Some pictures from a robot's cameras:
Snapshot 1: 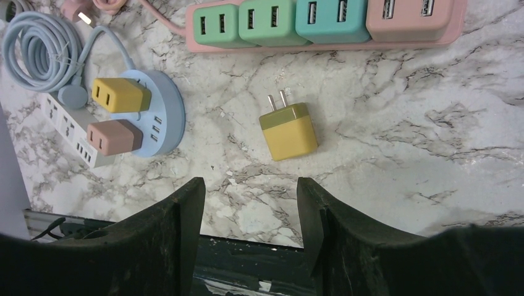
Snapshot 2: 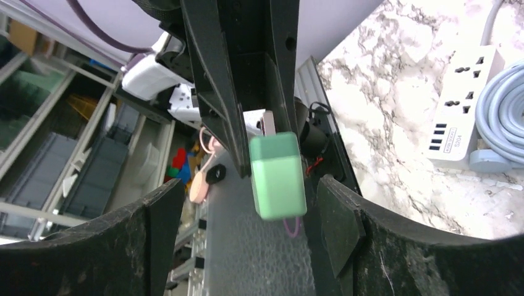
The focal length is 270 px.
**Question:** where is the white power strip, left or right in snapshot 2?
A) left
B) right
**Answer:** B

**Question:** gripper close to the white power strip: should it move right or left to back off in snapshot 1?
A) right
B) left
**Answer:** A

